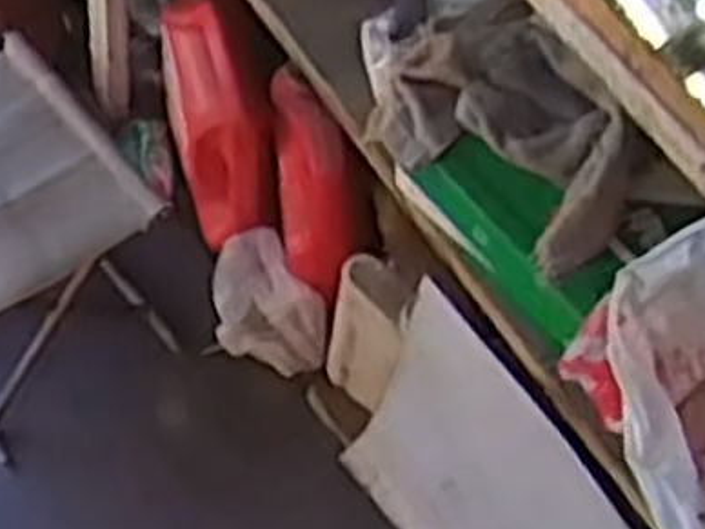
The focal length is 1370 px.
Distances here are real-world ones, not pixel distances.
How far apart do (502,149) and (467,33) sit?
0.088 m

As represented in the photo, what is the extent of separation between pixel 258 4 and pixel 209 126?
0.587 feet

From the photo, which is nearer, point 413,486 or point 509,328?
point 509,328

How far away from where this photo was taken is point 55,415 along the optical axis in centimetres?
135.1

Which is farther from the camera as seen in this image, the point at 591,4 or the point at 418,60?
the point at 418,60

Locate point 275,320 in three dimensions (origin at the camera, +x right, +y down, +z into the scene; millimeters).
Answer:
(-77, 56, 1362)

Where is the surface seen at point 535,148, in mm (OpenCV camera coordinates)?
(125, -80, 954)

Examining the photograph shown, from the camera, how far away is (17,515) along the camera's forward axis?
1326 mm

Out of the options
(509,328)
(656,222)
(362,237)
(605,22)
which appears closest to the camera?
(605,22)

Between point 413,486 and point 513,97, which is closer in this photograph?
point 513,97

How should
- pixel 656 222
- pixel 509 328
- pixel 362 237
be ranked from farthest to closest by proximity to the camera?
pixel 362 237 > pixel 509 328 > pixel 656 222

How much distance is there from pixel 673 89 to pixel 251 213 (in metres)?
0.720

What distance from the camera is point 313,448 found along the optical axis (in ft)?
4.509

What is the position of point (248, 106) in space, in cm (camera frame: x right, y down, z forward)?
(-9.8, -14.8, 128.6)

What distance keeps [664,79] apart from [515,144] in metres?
0.253

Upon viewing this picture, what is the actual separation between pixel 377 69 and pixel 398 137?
0.219ft

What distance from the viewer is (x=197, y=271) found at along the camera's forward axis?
1.422 meters

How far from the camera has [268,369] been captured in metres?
1.399

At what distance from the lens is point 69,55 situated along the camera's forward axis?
4.828 ft

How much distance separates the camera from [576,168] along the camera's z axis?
0.936 metres

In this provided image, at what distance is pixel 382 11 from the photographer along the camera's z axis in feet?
3.505

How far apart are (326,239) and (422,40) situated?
35.6 cm

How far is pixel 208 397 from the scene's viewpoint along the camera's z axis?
1385mm
